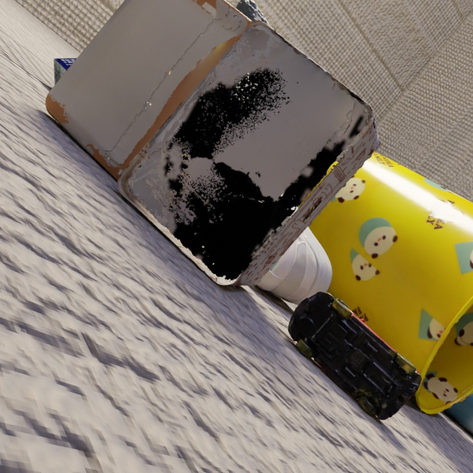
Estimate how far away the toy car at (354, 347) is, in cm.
45.4
